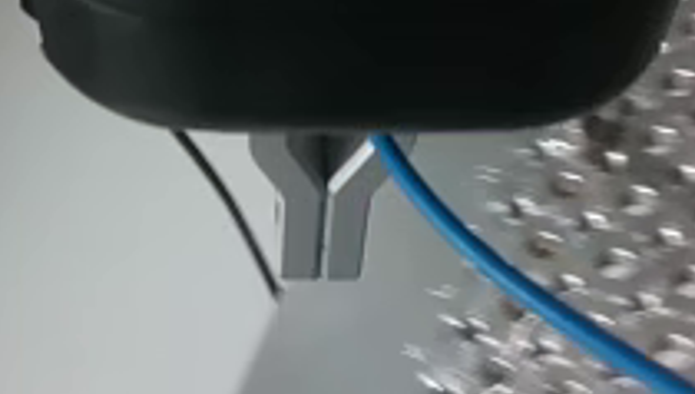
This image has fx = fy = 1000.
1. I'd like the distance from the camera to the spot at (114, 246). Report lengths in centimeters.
Around 126.5 centimeters
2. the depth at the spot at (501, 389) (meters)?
Around 0.276 meters
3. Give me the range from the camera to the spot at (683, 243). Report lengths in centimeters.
Around 27.9 centimeters
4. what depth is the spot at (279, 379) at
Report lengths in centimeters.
Around 29.9 centimeters
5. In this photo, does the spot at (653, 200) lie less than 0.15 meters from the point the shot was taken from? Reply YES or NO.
NO
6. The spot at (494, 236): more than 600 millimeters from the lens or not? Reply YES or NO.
NO
